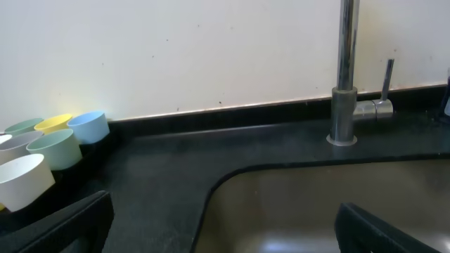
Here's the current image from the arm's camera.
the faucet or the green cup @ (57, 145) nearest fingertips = the faucet
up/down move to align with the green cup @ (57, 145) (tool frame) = 5.4 inches down
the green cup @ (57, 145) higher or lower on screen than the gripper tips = higher
